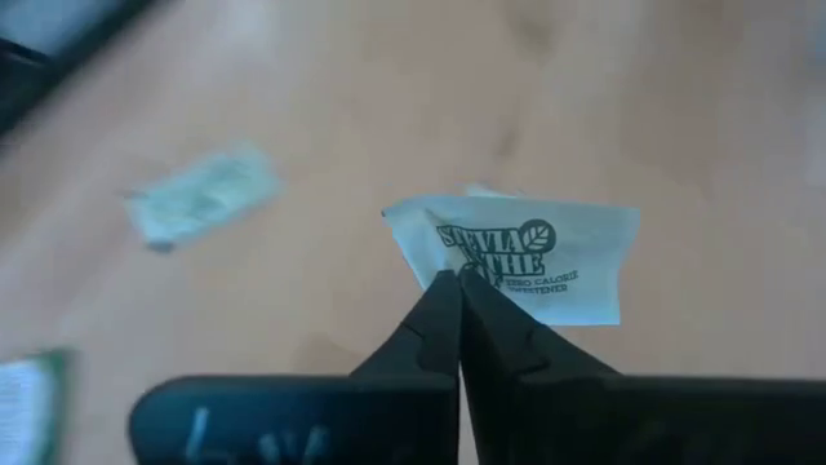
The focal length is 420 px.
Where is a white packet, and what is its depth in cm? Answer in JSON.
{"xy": [546, 247], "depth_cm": 11.1}
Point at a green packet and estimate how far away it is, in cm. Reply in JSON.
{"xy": [35, 373], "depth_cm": 15.5}
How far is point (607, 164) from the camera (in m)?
0.21
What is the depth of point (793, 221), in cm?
19.6
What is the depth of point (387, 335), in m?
0.17
